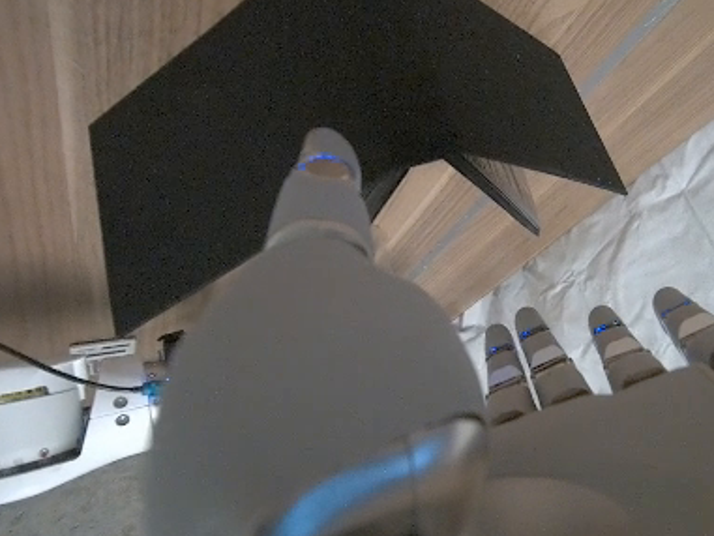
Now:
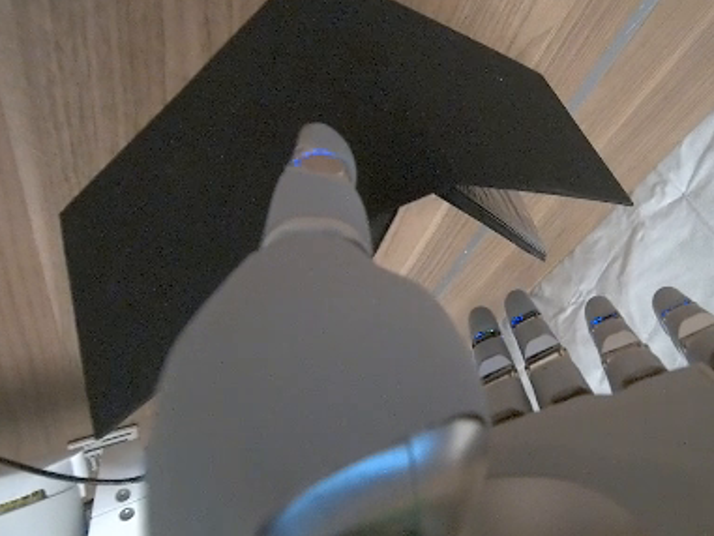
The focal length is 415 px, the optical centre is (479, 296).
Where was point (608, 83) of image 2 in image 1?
[622, 71]
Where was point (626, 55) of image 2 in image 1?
[644, 46]
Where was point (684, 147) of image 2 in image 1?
[690, 144]
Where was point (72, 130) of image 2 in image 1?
[109, 47]
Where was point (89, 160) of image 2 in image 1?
[121, 78]
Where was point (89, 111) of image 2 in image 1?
[127, 32]
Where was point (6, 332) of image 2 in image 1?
[25, 231]
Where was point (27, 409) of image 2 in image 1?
[35, 307]
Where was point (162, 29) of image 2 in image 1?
out of view
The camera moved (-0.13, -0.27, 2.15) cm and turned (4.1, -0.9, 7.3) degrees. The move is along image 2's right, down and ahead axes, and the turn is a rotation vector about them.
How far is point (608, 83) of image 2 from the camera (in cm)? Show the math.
In image 1: (622, 71)
Lens distortion: small, but non-square pixels can throw off triangulation
Depth by eye ~ 37.9 cm
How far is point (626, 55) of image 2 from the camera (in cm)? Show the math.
In image 1: (644, 46)
Lens distortion: small, but non-square pixels can throw off triangulation
Depth by eye ~ 35.9 cm
